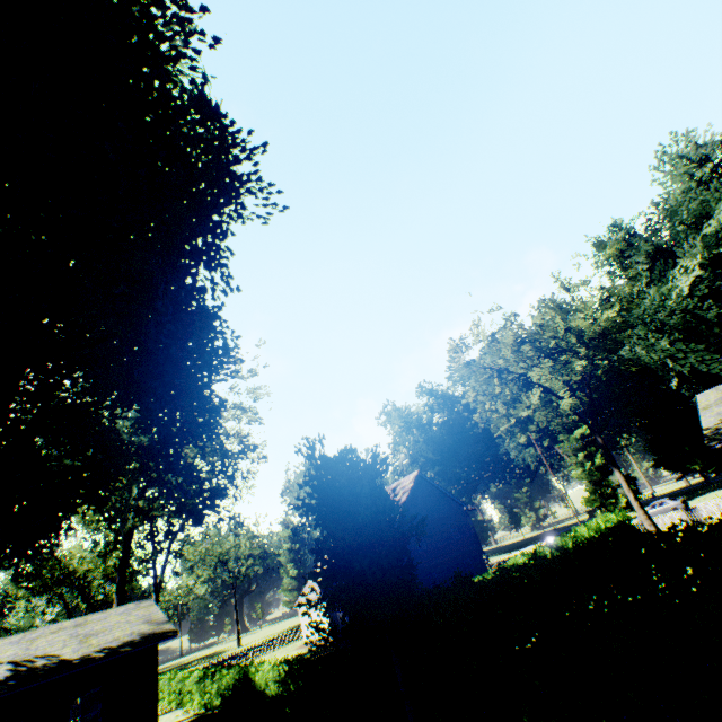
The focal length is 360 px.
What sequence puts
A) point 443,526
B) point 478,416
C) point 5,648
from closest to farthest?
point 5,648
point 443,526
point 478,416

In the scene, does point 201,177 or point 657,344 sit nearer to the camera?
point 201,177

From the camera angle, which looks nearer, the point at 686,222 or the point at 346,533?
the point at 346,533

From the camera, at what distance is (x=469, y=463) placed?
254 feet

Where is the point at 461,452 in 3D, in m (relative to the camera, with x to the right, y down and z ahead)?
(21.82, 19.87, 78.00)

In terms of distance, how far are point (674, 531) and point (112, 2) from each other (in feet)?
57.0

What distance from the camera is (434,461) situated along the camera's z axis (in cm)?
7388

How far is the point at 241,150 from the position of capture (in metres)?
9.28

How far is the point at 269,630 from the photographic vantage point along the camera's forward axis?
7912 centimetres

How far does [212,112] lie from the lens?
7938 millimetres

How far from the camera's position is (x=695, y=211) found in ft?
141

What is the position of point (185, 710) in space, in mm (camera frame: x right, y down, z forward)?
(-12095, 24074, 24891)

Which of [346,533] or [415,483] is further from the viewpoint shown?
[415,483]

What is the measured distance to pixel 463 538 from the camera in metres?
35.5

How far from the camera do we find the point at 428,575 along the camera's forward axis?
30.8 m

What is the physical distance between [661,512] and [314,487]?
4324cm

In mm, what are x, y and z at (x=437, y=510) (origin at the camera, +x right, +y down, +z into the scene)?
(7534, 14790, 35719)

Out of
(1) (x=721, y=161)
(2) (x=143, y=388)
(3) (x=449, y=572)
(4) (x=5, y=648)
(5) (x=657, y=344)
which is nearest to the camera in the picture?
(2) (x=143, y=388)

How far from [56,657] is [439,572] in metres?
26.4

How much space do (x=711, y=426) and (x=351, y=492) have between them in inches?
537

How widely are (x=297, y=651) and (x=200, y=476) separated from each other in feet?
61.9

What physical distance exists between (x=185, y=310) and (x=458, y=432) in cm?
6671

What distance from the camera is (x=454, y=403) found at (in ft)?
246
